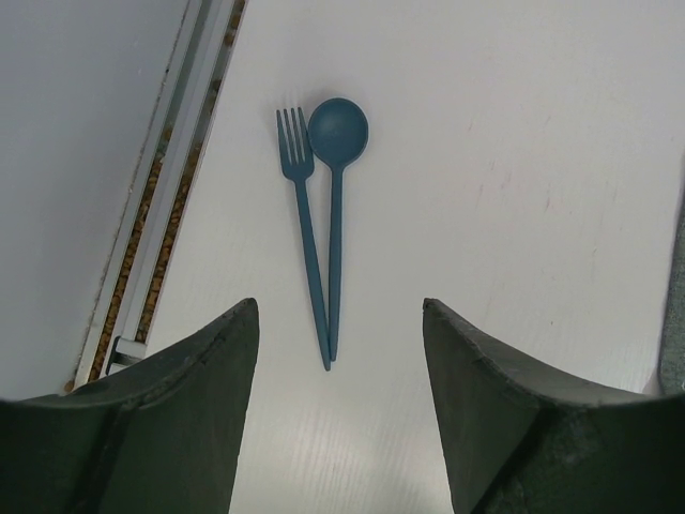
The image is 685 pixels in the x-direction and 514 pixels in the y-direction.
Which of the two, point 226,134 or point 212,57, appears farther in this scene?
point 212,57

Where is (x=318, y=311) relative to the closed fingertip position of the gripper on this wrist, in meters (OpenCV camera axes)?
(-0.016, 0.018, 0.135)

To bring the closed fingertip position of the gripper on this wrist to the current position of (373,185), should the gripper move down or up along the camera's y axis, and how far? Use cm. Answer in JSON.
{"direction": "up", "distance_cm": 7.0}

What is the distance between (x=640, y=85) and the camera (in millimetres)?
304

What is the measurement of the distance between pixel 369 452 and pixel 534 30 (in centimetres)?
32.7

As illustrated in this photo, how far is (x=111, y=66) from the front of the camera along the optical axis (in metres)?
0.277

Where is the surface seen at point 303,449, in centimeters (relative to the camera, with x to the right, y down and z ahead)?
(-2.9, 13.0, 28.2)

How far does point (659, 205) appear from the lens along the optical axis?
29.7 cm

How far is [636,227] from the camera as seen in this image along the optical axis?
0.296 m

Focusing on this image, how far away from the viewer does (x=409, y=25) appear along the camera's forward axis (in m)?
0.306

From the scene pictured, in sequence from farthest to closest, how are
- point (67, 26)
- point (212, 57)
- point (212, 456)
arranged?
point (212, 57) → point (67, 26) → point (212, 456)

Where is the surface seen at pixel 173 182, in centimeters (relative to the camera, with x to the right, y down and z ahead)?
(-13.2, -5.8, 31.9)

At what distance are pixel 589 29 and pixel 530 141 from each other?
99 millimetres

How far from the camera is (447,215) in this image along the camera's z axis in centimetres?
29.5

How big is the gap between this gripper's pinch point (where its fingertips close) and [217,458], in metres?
0.064

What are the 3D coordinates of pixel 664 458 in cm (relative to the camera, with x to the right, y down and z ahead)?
(3.2, 2.0, 4.2)

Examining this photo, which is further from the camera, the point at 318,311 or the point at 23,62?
the point at 318,311

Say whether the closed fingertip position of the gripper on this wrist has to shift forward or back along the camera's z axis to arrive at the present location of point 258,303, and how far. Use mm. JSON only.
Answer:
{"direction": "forward", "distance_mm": 140}

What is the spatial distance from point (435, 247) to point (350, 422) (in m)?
0.134

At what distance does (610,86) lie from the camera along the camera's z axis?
304mm

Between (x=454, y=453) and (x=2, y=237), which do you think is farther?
(x=2, y=237)

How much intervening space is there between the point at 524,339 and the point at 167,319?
0.817 feet

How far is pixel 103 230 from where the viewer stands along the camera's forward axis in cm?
32.1

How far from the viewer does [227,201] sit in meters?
0.294

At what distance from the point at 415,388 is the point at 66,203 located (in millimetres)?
263

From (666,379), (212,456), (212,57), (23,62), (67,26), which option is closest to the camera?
(212,456)
